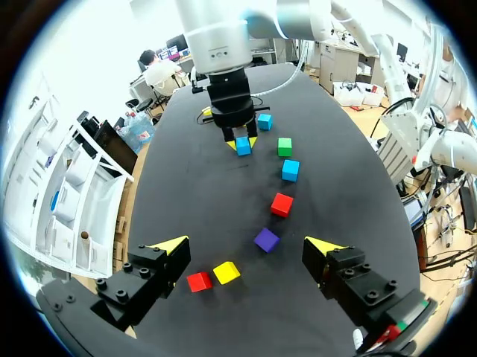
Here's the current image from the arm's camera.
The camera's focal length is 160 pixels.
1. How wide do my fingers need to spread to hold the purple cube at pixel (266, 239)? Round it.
3 centimeters
